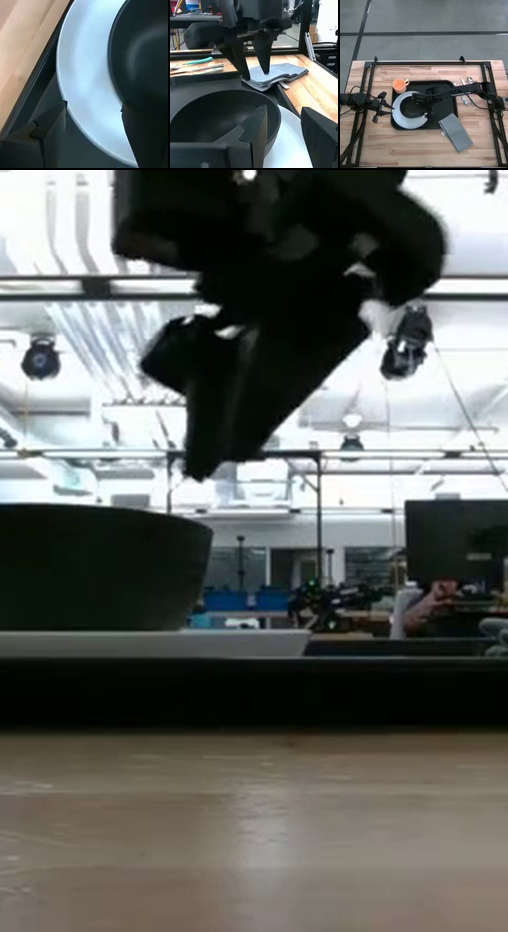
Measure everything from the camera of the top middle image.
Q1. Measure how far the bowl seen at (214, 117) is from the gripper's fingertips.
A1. Approx. 21.1cm

